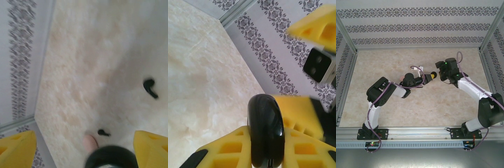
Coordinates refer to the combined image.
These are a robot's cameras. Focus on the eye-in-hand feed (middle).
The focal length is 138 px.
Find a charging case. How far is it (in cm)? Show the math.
Location: (265, 122)
Edge pixels: (249, 132), (284, 128)
Size in the image = √((284 - 249)² + (132 - 128)²) = 35 px
Actual size ≈ 1.9 cm
Distance from the camera = focal length × actual size / size in the image = 138 × 1.9 / 35 = 7.5 cm
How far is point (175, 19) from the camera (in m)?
0.316
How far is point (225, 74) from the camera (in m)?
0.373
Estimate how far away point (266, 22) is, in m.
0.595
